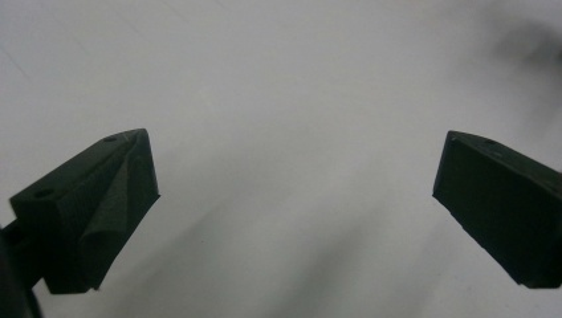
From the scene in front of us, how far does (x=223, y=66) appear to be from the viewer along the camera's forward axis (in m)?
0.165

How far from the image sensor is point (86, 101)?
0.135 meters

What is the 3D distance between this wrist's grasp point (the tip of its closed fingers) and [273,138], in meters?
0.037

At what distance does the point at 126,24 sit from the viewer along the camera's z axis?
17.1 cm

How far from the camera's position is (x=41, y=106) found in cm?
13.0

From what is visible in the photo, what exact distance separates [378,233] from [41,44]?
0.194 meters

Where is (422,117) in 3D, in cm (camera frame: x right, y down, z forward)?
(8.5, -2.5, 17.3)

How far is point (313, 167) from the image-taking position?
0.138 m

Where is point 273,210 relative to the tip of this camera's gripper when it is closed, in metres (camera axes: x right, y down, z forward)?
(-0.008, 0.026, 0.015)

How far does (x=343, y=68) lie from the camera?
0.185 meters

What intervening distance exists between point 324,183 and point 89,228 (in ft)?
0.315

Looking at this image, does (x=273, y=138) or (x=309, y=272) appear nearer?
(x=309, y=272)

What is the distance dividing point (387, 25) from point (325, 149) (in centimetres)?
14.3

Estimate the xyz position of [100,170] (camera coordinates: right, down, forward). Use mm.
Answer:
(-40, 2, 64)

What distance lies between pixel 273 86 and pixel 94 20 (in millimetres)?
113

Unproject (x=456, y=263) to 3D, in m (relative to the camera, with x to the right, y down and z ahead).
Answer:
(0.076, 0.045, 0.124)

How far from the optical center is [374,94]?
0.177 m

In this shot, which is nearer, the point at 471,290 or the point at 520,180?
the point at 520,180

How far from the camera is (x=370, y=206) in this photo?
0.132 m

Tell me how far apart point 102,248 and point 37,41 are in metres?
0.148

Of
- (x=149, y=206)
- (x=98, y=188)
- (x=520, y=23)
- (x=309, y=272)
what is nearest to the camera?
(x=98, y=188)

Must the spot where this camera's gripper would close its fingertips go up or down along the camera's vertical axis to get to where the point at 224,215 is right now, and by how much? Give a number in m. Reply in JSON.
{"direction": "down", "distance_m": 0.027}

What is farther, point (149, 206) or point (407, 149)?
point (407, 149)

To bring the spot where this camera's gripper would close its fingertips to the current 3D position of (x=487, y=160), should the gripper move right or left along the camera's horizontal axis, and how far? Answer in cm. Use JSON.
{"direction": "right", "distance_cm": 4.7}

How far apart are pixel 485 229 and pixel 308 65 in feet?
0.447

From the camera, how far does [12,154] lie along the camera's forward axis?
11.5cm

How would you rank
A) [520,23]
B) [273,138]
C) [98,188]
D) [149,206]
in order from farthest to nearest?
[520,23]
[273,138]
[149,206]
[98,188]
